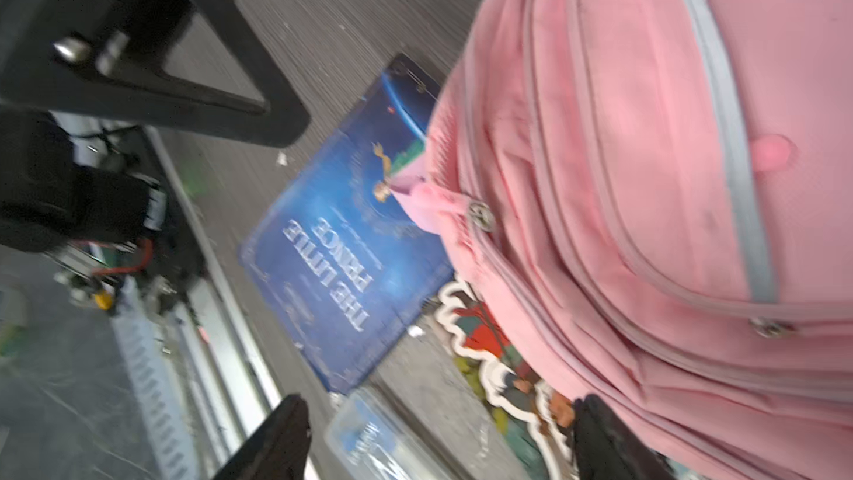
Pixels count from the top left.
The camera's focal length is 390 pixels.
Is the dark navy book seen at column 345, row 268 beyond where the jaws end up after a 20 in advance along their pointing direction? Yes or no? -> no
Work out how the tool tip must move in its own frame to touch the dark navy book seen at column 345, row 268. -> 8.9 cm to the left, 10.0 cm down, 18.1 cm forward
